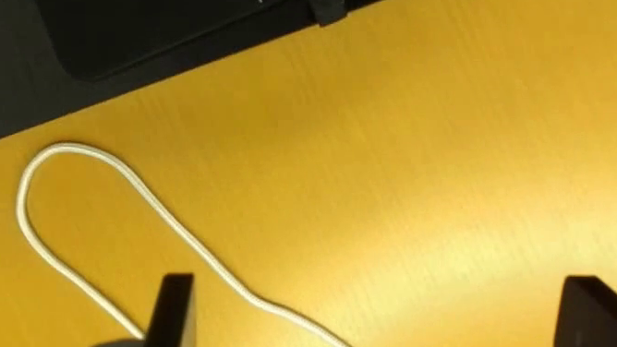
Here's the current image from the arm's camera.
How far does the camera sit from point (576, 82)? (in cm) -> 45.4
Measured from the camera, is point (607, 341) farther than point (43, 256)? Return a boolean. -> false
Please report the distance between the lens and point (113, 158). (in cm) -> 47.1
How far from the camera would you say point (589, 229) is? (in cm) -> 46.0
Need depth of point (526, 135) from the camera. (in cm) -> 45.8
